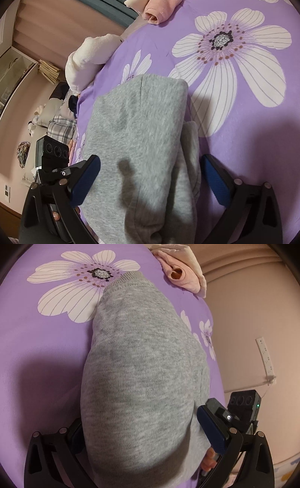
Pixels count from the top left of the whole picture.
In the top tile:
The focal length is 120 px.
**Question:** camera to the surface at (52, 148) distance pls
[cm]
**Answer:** The camera is 17.7 centimeters from the surface at (52, 148).

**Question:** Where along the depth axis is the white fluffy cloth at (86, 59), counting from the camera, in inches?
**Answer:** Approximately 16.3 inches.

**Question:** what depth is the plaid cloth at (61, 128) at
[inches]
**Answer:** The depth is 36.2 inches.

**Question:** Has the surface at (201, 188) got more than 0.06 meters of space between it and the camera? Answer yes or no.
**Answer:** Yes.

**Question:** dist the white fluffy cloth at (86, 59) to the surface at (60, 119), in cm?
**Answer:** I get 89.9 centimeters.

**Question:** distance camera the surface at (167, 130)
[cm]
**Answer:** The depth is 8.3 centimeters.

